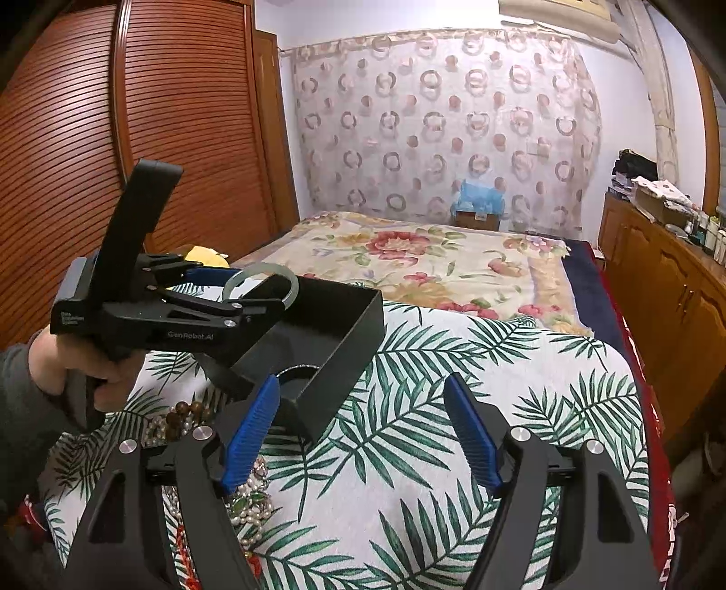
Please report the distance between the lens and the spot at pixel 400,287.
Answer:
About 0.850 m.
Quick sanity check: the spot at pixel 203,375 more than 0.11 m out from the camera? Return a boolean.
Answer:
True
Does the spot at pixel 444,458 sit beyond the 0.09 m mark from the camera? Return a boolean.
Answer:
True
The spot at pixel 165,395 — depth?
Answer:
I'd estimate 0.229 m.
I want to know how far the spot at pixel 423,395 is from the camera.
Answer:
Close to 0.213 m.
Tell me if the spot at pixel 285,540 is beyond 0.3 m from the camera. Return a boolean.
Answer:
False
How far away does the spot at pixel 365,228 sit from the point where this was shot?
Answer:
It's about 1.348 m away.
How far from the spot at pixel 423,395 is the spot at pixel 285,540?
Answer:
They're about 0.152 m apart.
